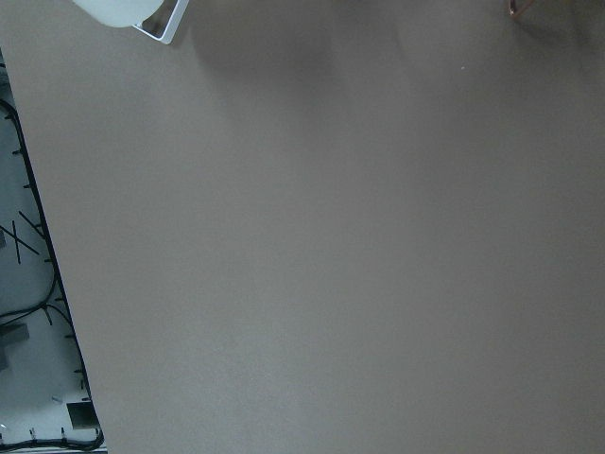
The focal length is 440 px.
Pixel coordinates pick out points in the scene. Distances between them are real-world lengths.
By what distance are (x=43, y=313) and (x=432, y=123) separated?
4.185ft

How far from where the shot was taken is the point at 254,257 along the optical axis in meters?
0.386

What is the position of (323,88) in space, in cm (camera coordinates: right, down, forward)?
(1.7, -11.3, 35.3)

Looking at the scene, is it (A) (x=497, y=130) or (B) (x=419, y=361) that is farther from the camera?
(B) (x=419, y=361)

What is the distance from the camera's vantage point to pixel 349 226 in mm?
366

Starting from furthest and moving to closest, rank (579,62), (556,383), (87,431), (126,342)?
(87,431) → (126,342) → (556,383) → (579,62)

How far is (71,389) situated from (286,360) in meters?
1.140

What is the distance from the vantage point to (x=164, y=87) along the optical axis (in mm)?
378

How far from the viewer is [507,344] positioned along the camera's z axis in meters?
0.355

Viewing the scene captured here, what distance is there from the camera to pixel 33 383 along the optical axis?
50.63 inches

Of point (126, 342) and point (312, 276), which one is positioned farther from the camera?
point (126, 342)

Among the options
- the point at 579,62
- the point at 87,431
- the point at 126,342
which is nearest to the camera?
the point at 579,62

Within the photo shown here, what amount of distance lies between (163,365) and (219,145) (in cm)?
21.5

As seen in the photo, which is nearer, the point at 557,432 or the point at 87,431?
the point at 557,432

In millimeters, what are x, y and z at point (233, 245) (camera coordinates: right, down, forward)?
(-61, 14, 388)

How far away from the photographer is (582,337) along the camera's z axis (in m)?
0.343

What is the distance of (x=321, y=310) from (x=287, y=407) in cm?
9.8

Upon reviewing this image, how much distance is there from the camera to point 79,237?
416mm

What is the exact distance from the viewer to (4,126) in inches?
46.65

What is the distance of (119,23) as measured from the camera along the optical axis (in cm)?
28.3

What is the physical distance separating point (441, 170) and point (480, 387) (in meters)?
0.182

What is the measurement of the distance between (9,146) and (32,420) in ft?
2.638

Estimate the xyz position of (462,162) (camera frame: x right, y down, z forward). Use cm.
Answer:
(12.4, -5.2, 34.1)
